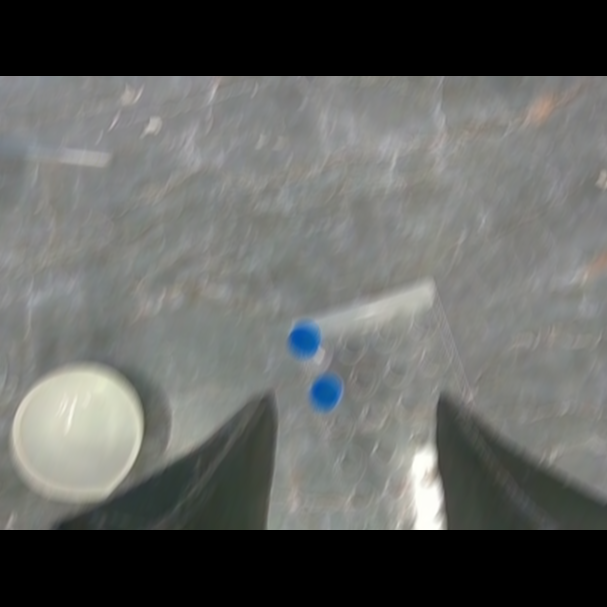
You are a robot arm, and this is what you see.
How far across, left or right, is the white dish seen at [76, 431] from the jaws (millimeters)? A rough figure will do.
left 146 mm
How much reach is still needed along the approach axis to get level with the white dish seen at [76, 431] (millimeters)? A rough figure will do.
around 77 mm
